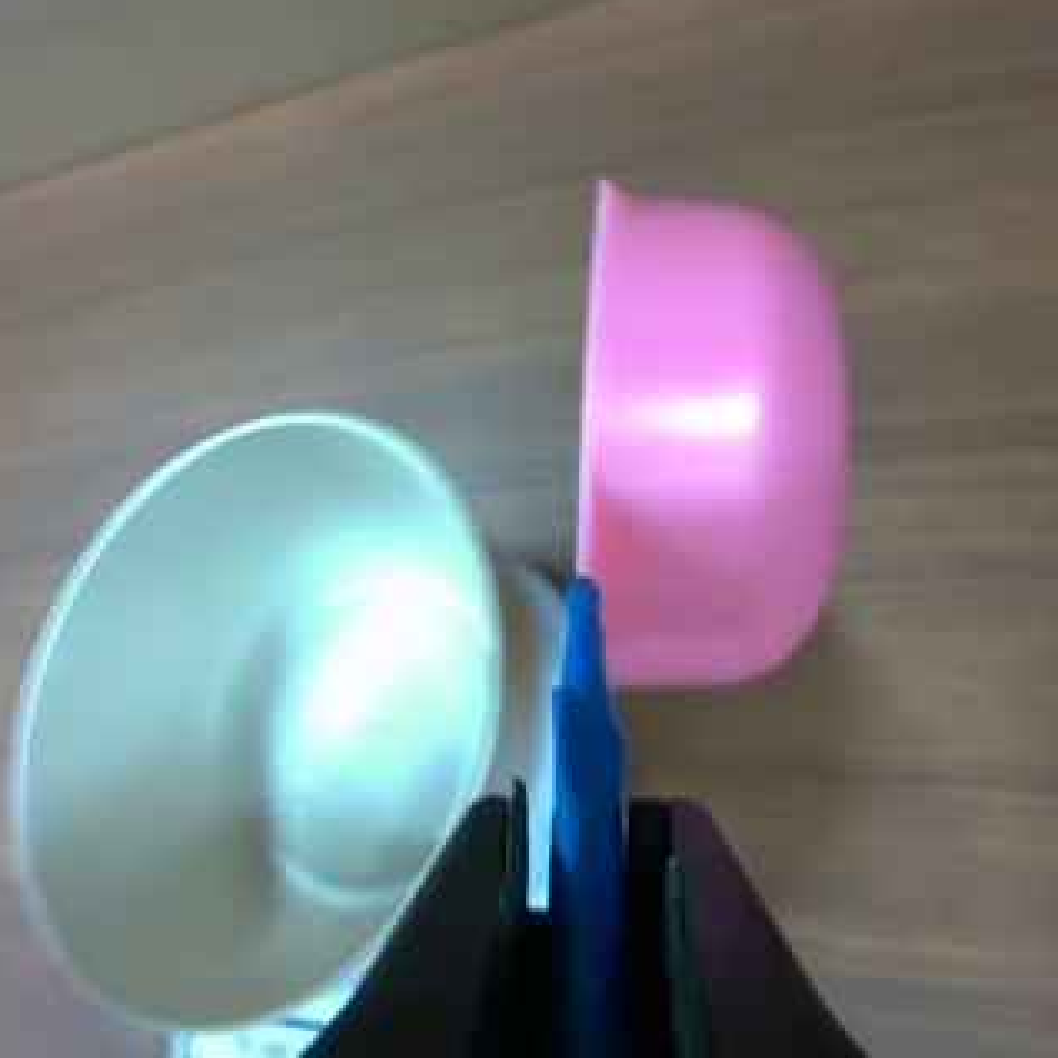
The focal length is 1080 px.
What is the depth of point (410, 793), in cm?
33.6
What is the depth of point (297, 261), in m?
0.506
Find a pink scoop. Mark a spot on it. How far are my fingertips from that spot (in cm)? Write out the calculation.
Where the fingertips would meet: at (592, 853), depth: about 9.5 cm
Pink scoop: at (713, 480), depth: about 12.7 cm
Forward = object depth - fingertip depth = 12.7 - 9.5 = 3.2 cm
Right of the fingertips: about 1.4 cm
Down from the fingertips: about -3.2 cm
Straight-line distance = sqrt(forward^2 + right^2 + down^2) = sqrt(3.2^2 + 1.4^2 + (-3.2)^2) = 4.7 cm
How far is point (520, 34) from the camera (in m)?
0.493
